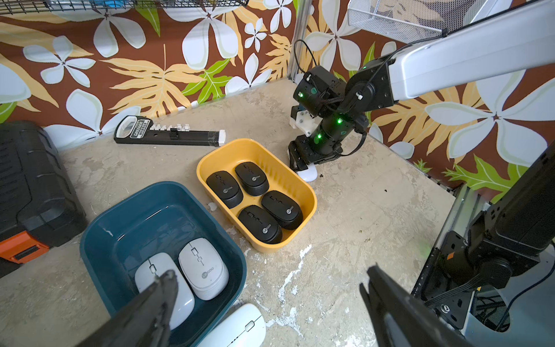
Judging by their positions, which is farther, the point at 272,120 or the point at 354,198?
the point at 272,120

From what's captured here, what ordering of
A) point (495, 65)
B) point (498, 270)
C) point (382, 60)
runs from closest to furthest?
point (495, 65)
point (382, 60)
point (498, 270)

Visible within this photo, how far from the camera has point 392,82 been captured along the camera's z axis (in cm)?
26.2

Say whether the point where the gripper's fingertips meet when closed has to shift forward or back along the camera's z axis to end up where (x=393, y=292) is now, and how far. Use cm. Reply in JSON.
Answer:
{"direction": "back", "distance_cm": 1.8}

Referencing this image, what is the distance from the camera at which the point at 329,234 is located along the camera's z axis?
1.395ft

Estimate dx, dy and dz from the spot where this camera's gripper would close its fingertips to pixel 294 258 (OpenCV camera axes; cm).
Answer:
(3.7, 11.2, 28.7)

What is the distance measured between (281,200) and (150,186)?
10.06 inches

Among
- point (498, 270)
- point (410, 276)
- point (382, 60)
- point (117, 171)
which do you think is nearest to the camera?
point (382, 60)

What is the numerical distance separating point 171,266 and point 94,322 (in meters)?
0.117

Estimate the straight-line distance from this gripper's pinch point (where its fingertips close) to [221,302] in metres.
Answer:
0.283

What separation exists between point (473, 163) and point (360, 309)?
52.4 cm

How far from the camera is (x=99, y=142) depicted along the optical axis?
48.2cm

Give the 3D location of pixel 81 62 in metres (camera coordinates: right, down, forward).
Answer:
(-0.419, -0.218, 0.417)

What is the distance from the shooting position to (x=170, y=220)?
0.388 m

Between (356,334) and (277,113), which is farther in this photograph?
(277,113)

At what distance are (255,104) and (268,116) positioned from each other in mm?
69

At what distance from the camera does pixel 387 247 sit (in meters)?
0.427

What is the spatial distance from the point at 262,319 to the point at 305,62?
33.68 inches

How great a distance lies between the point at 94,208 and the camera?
384 millimetres

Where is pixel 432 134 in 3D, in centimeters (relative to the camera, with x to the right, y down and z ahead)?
(48.1, -10.2, 59.5)

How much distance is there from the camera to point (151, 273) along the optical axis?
0.310 m

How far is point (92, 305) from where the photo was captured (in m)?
0.296

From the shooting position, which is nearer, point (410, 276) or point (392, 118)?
point (410, 276)

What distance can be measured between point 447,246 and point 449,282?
0.081 m

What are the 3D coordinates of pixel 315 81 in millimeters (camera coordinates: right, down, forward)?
(70, -145, 338)

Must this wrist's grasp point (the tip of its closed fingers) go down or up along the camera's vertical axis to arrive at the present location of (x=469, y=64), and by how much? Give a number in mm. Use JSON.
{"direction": "up", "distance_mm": 162}

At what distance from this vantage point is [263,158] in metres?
0.483
